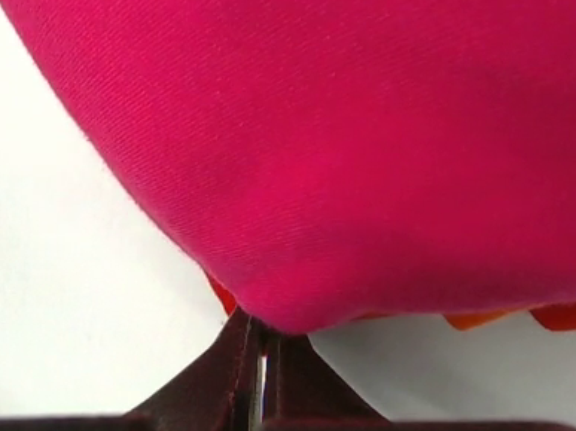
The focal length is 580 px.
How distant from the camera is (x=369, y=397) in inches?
5.75

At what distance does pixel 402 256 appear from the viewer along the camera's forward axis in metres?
0.084

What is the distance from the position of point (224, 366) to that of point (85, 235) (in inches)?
4.33

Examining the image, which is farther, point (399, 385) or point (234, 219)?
point (399, 385)

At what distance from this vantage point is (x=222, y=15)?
73 mm

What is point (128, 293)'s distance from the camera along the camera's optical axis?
187 mm

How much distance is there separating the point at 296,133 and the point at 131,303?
0.126 metres

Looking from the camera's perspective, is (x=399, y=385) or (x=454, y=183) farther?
(x=399, y=385)

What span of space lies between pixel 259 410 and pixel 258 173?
0.034 meters

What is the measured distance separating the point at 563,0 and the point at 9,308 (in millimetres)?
221

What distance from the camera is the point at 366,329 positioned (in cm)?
14.2

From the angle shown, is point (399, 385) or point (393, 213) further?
point (399, 385)

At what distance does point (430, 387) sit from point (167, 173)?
0.089 m

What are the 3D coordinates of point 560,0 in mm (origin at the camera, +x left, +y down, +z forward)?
(-34, -26, 72)

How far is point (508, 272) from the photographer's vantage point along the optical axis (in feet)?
0.280

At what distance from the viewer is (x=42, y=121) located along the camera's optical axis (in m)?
0.191

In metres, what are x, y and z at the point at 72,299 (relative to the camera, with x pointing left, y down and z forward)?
(0.076, 0.030, 0.205)

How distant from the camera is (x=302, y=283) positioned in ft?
0.282

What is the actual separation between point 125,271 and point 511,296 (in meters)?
0.129

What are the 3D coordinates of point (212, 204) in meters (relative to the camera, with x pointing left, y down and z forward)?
(0.011, -0.001, 0.082)

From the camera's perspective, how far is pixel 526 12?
7.2cm
